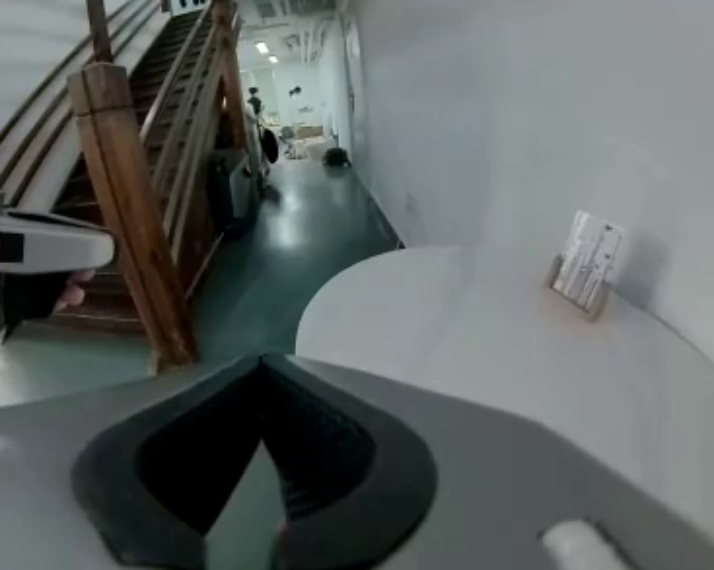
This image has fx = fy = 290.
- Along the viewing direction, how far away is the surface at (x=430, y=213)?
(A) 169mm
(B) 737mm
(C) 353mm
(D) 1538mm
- (D) 1538mm
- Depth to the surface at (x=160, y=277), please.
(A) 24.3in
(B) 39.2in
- (B) 39.2in
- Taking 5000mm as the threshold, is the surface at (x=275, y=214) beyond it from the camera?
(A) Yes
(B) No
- (B) No
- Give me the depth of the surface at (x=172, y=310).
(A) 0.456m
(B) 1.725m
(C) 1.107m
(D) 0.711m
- (C) 1.107m
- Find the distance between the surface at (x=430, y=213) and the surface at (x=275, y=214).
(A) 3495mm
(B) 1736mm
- (B) 1736mm
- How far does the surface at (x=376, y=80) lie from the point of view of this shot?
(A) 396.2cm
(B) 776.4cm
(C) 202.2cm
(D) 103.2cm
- (C) 202.2cm
